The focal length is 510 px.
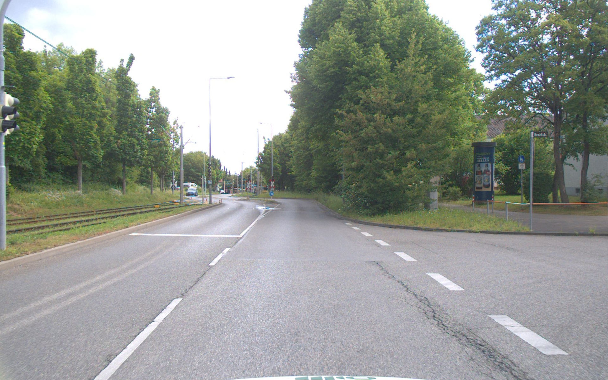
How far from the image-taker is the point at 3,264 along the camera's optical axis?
9342mm

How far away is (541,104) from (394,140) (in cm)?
955

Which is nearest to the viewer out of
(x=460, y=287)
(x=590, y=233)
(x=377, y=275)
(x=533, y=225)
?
(x=460, y=287)

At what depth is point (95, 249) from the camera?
41.7 ft

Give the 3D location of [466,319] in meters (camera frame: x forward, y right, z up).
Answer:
(6.04, 1.86, -1.49)

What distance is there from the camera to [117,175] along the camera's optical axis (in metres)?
59.8

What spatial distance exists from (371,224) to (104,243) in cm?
1263

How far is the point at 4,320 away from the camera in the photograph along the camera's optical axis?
5.93m

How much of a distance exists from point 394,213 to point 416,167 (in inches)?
95.6

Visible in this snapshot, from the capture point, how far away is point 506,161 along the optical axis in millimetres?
49528

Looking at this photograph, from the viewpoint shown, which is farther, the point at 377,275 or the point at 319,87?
the point at 319,87

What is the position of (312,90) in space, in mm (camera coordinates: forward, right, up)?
(31981, 241, 5777)

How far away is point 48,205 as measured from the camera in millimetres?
31236

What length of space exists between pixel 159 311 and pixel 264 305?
4.39 ft

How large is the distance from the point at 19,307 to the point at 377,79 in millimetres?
21698

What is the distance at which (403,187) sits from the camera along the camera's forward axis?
25.1 metres

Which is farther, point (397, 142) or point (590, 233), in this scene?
point (397, 142)

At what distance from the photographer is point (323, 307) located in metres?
6.69

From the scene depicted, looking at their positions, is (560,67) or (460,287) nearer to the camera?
(460,287)

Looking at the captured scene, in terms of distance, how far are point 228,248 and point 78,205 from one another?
84.9 ft

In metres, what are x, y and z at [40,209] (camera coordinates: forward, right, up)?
(29.99, -15.76, -1.25)

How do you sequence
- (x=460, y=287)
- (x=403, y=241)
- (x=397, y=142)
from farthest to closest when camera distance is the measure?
(x=397, y=142), (x=403, y=241), (x=460, y=287)

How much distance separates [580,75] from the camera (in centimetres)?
2656
